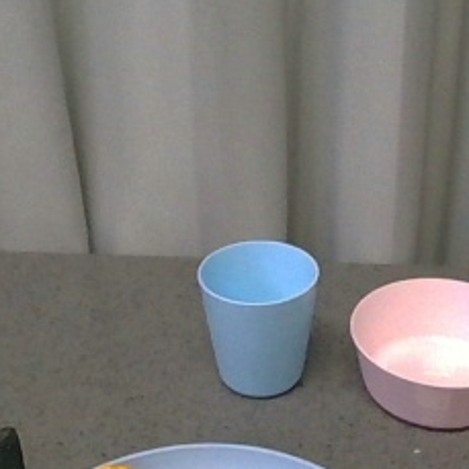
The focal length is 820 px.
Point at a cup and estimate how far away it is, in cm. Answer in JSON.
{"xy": [261, 281], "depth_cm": 56.1}
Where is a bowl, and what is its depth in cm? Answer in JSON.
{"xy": [447, 347], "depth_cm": 57.5}
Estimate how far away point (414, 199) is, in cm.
67.9
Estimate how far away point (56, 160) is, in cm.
66.6
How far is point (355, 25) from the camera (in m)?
0.60
